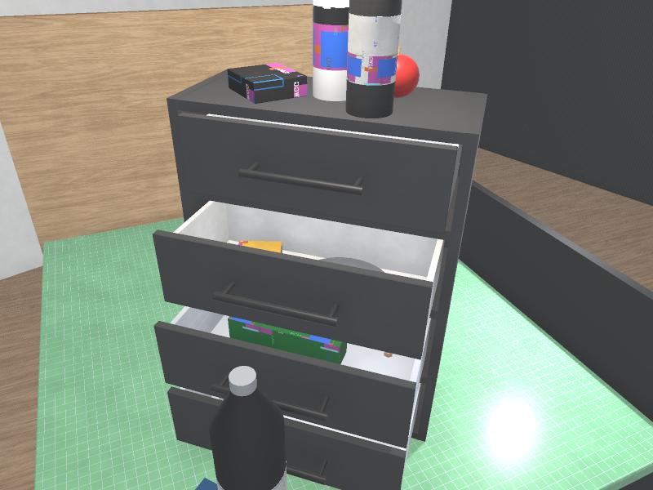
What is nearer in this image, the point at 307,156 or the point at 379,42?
the point at 379,42

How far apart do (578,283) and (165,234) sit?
2.543 feet

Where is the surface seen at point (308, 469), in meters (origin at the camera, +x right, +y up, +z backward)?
(-0.027, -0.337, -0.780)

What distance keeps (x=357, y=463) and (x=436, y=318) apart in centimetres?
23.3

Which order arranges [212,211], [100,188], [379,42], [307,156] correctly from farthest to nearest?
1. [100,188]
2. [212,211]
3. [307,156]
4. [379,42]

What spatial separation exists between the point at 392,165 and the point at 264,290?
0.225m

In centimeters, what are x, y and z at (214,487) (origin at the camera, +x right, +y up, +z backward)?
(-16.4, -35.6, -76.3)

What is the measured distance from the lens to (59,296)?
119.6 cm

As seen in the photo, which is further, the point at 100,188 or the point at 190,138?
the point at 100,188

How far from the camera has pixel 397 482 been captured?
0.729 m

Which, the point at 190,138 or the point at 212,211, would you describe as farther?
the point at 212,211

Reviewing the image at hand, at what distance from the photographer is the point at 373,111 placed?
24.93 inches

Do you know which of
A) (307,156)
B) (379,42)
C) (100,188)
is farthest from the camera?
(100,188)

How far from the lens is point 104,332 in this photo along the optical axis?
1.092 metres

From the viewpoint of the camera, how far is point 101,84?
4.143ft

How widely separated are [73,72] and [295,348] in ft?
2.908

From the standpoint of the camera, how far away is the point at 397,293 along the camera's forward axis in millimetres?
608

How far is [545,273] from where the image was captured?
1081 mm

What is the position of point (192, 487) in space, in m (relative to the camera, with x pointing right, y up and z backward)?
(-0.205, -0.371, -0.795)

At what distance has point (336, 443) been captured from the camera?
728mm

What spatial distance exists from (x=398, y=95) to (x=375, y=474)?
0.527 metres

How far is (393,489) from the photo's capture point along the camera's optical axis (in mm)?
740

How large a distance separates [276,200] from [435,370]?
35.1cm
